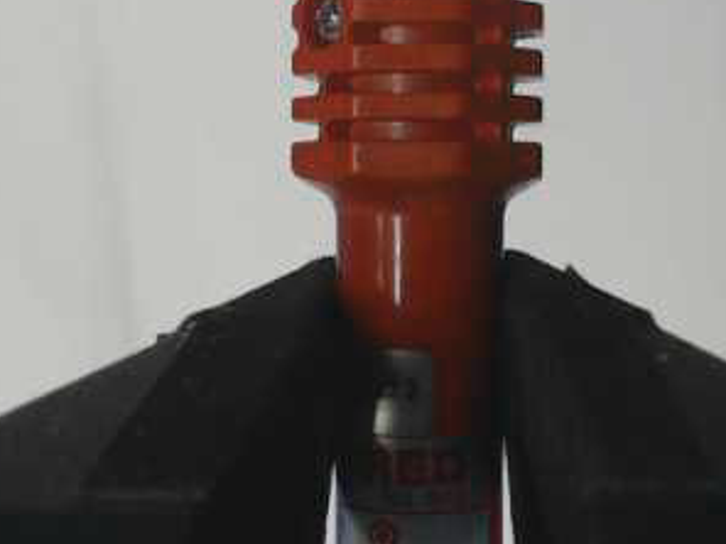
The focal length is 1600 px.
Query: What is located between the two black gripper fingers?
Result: An orange-red cylindrical object with a ridged upper section is between the two black fingers.
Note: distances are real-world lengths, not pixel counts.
Query: Estimate the distance that separates the spot at pixel (376, 518) and the spot at pixel (477, 483).
Result: 1.0 cm
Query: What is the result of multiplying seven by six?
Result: The result of multiplying seven by six is forty-two.
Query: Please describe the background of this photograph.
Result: The background is a plain, pale grey or off-white surface.
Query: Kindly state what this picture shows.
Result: The picture shows an orange-red, ridged cylindrical object with a label on its lower part, positioned between two black gripper fingers against a pale background.
Query: Length of the straight line joining the point located at (410, 251) and the spot at pixel (241, 354)?
Result: 3.7 cm
Query: Is the spot at pixel (241, 354) or is the point located at (410, 251) the farther one from the camera?
Result: the point located at (410, 251)
